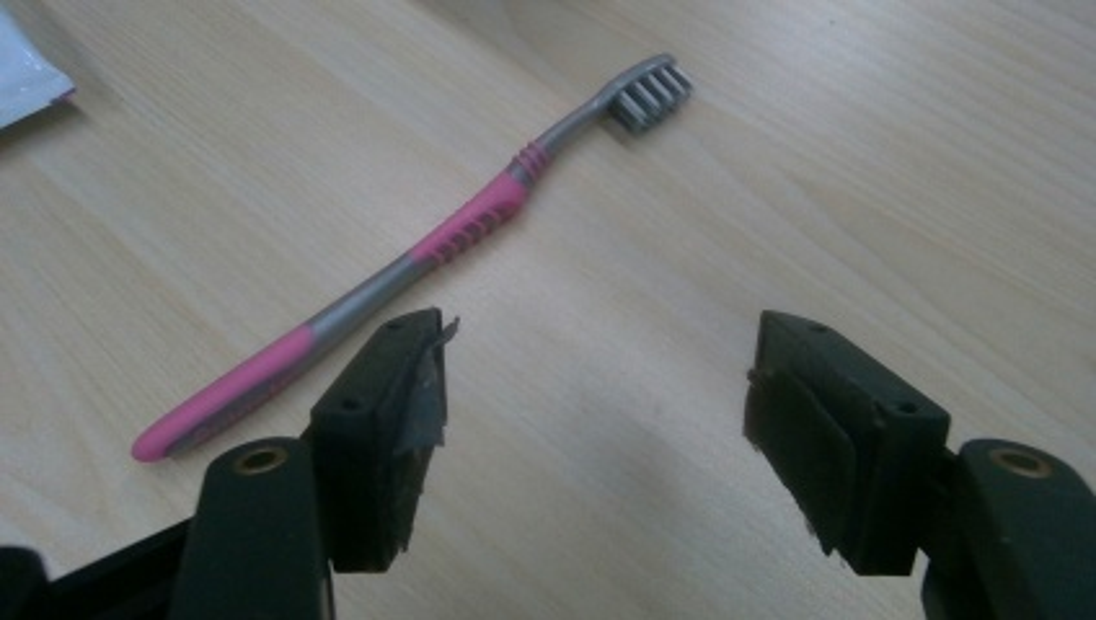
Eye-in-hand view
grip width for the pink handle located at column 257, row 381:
1.0 centimeters.
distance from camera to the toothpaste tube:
16.4 centimeters.
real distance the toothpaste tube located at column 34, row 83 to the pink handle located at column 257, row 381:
11.5 centimeters.
